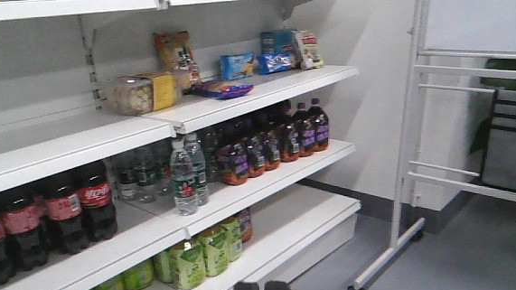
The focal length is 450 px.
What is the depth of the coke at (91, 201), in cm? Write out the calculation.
Physical span ≈ 7.5 cm
Edge pixels: (81, 204), (111, 198)
Apparent span = sqrt((111 - 81)^2 + (204 - 198)^2) = 31 px
Distance = focal length * physical span / apparent span = 450 * 7.5 / 31 = 108.9 cm
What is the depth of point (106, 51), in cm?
129.4
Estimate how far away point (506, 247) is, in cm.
183.0
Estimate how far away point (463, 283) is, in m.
1.63
